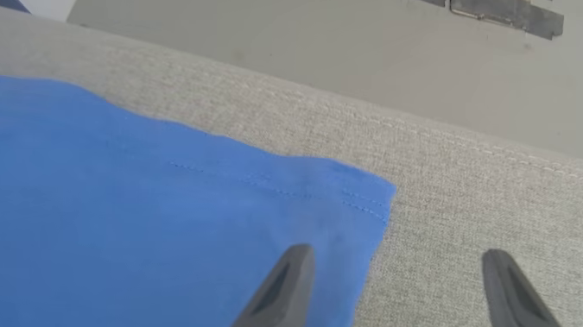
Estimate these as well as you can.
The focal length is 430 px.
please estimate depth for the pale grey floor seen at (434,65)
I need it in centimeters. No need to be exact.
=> about 62 cm
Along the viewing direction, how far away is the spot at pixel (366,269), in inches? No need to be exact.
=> about 6 in
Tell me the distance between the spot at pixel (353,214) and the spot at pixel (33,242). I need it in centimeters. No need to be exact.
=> about 12 cm
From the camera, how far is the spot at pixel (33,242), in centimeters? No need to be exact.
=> about 17 cm
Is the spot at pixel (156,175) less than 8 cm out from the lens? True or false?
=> false
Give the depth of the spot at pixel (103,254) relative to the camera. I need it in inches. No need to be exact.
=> about 7 in
